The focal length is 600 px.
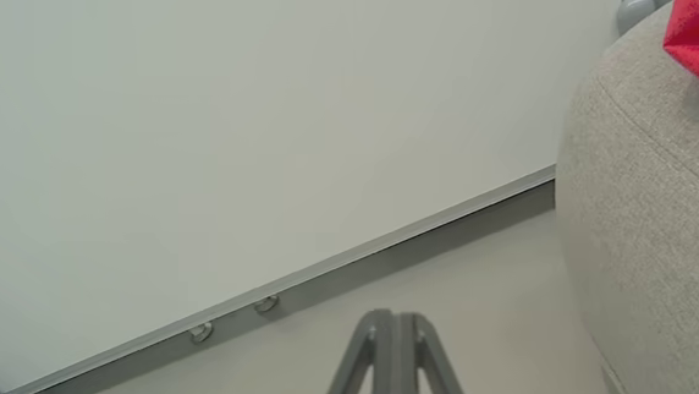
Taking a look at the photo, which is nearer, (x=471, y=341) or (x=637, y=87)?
(x=637, y=87)

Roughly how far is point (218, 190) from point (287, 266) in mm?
139

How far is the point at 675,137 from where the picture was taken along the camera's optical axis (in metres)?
0.294

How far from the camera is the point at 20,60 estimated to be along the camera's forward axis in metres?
0.620

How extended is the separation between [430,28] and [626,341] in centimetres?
40.1

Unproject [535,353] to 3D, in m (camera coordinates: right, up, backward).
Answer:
(0.200, -0.166, -0.617)

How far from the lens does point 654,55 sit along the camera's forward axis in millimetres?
342

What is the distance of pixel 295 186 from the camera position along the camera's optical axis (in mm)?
719

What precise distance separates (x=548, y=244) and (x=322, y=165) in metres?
0.296

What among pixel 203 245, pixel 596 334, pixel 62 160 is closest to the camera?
pixel 596 334

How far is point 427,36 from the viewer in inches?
25.22

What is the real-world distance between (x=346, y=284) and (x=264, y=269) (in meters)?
0.129

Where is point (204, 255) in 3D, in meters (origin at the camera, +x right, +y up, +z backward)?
(-0.182, -0.075, -0.760)

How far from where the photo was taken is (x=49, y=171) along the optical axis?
684 millimetres

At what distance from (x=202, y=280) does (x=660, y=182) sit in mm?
609

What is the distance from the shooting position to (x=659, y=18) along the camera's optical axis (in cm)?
37.1

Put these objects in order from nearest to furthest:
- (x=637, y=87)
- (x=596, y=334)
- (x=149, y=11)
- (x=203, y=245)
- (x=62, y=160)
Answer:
(x=637, y=87) → (x=596, y=334) → (x=149, y=11) → (x=62, y=160) → (x=203, y=245)

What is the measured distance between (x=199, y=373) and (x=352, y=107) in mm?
438

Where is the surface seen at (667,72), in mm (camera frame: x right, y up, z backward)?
(170, 66, -323)

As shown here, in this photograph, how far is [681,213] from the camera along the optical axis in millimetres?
273

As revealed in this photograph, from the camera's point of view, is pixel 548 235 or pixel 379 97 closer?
pixel 379 97

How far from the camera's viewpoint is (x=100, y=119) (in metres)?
0.658
